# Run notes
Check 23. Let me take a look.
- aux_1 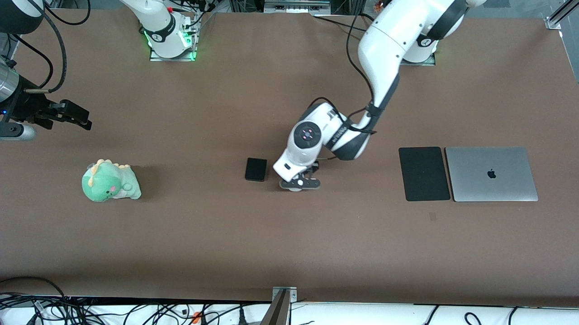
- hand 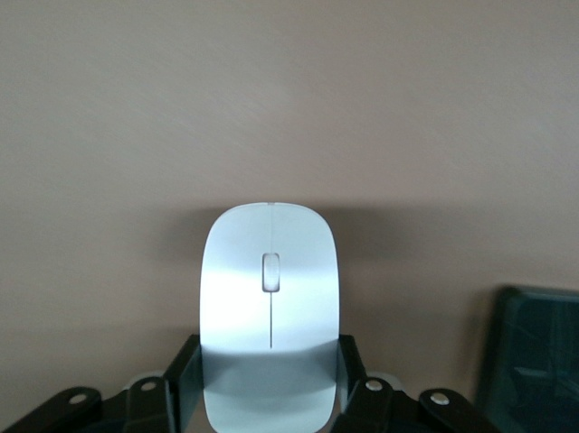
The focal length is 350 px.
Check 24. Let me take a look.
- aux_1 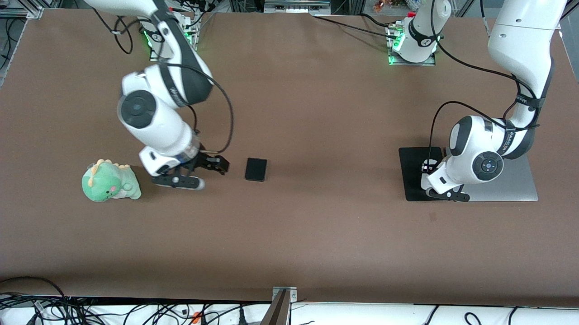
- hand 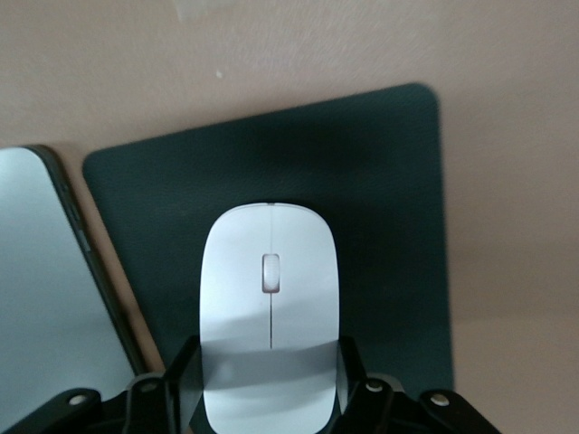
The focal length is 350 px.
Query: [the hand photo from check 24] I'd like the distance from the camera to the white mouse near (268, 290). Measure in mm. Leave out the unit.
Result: 140
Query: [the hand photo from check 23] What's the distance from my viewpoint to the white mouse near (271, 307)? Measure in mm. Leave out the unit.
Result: 136
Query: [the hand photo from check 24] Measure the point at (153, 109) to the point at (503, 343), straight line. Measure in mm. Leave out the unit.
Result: 214
